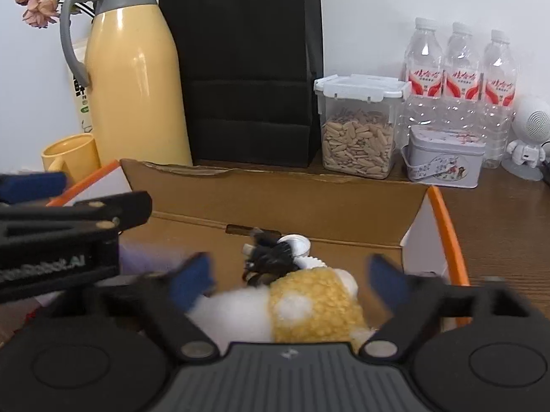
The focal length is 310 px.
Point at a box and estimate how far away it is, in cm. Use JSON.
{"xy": [358, 108], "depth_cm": 37.8}
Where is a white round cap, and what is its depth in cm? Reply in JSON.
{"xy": [458, 26], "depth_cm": 38.5}
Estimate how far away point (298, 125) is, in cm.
43.1
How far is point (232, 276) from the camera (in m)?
0.254
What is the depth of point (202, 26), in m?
0.413
